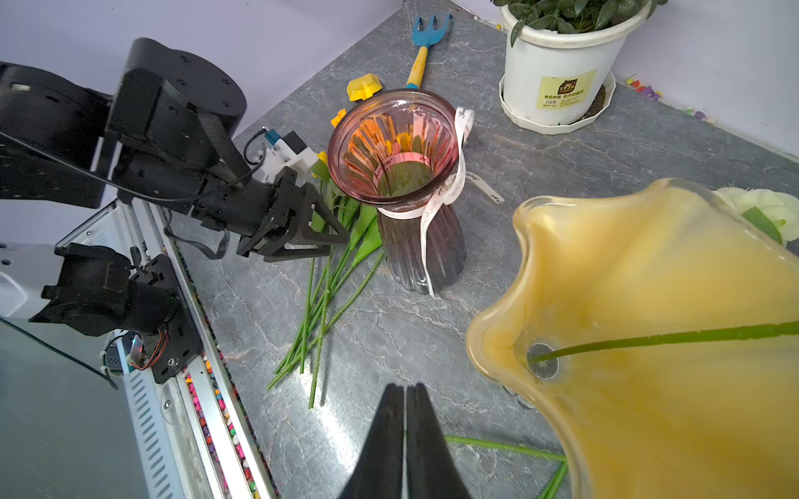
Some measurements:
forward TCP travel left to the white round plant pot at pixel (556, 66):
33.5 centimetres
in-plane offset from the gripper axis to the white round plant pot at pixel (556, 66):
18.6 centimetres right; 11.5 centimetres up
